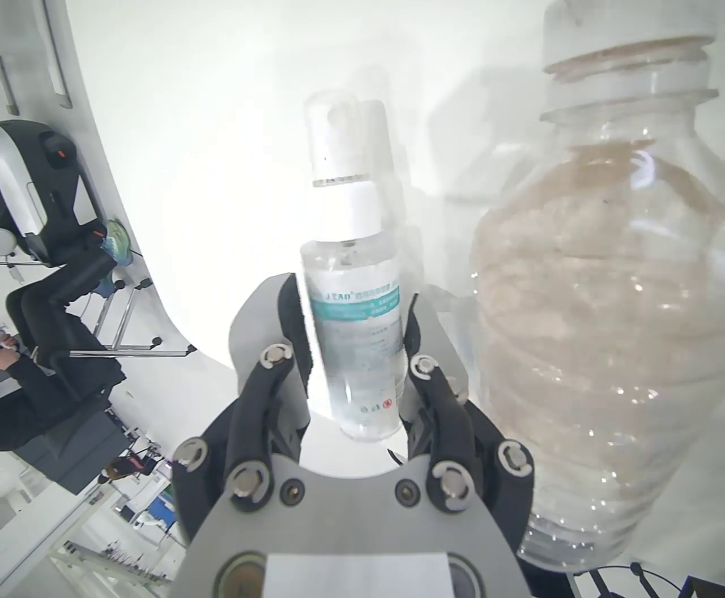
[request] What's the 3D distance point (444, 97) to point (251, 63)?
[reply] Around 8.1 cm.
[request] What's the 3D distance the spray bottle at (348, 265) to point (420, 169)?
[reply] Around 4.7 cm.
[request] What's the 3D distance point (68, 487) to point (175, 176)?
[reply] Around 542.5 cm.
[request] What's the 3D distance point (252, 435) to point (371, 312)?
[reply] Around 5.7 cm.
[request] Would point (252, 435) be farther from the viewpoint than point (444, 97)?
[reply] No.
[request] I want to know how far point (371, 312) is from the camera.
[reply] Around 10.3 cm.
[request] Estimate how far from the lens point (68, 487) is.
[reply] Around 320.2 cm.
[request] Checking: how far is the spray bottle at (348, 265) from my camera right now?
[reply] Around 9.7 cm.
